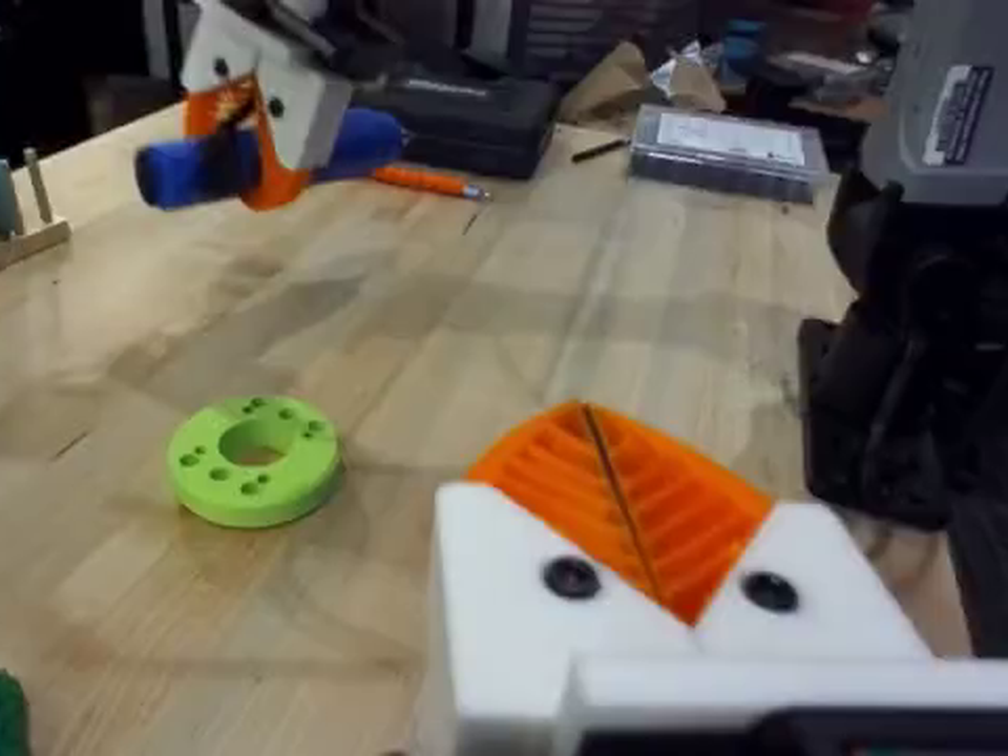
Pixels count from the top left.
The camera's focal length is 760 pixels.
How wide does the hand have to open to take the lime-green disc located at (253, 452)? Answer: 3.4 in.
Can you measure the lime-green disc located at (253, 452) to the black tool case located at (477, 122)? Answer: 19.1 in.
